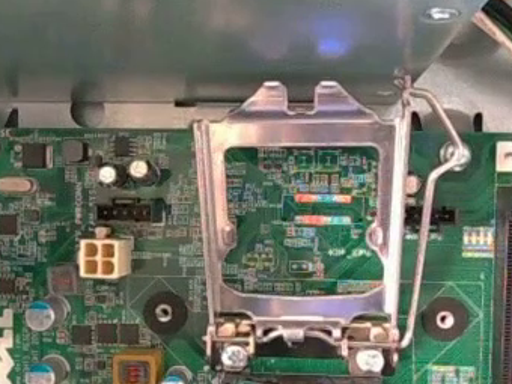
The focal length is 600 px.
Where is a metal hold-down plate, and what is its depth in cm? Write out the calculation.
Location: (244, 318)
Edges: (301, 104), (301, 341)
Apparent size = 341 - 104 = 237 px
Physical size ≈ 6.0 cm
Distance = focal length × physical size / apparent size = 600 × 6.0 / 237 = 15.2 cm
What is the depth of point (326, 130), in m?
0.133
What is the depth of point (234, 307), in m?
0.155
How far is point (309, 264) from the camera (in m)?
0.160
